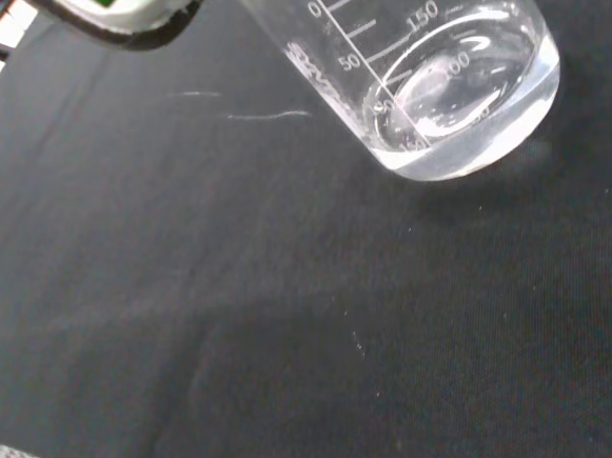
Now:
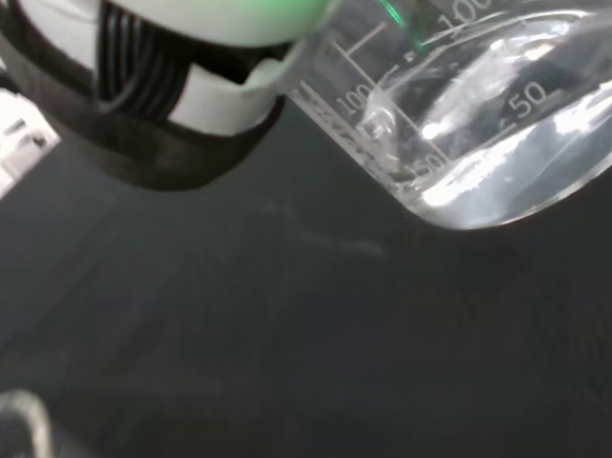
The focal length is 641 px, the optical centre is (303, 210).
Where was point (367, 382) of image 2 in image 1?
[293, 265]
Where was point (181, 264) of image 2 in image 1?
[107, 181]
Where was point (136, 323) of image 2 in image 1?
[66, 254]
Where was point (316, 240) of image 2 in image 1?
[237, 121]
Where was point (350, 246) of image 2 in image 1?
[272, 119]
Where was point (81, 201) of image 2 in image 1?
[14, 139]
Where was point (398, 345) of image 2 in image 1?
[325, 216]
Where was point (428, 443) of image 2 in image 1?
[360, 320]
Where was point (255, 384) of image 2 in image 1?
[181, 293]
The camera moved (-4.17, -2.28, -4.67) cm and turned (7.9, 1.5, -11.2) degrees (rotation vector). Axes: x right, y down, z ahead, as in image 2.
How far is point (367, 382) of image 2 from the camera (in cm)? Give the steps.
Same point in image 1: (293, 265)
Lens distortion: small
With the camera's turn undone = (293, 265) rotated by (-7.9, -1.5, 11.2) degrees = (256, 350)
Disparity in x = 256 − 367 = -111 px
Pixels from centre = 256 − 303 = -47 px
Depth = (focal length × move right − pixels from centre × move ahead) / disparity = (641 × (-4.17) − (-47) × (-4.67)) / (-111) = (-2672.97 − 219.49) / (-111) = -2892.46 / (-111) = 26.1 cm
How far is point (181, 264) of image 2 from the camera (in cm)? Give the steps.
Same point in image 1: (107, 181)
Lens distortion: small
With the camera's turn undone = (107, 181) rotated by (-7.9, -1.5, 11.2) degrees = (90, 230)
Disparity in x = 90 − 181 = -91 px
Pixels from centre = 90 − 303 = -213 px
Depth = (focal length × move right − pixels from centre × move ahead) / disparity = (641 × (-4.17) − (-213) × (-4.67)) / (-91) = (-2672.97 − 994.71) / (-91) = -3667.68 / (-91) = 40.3 cm
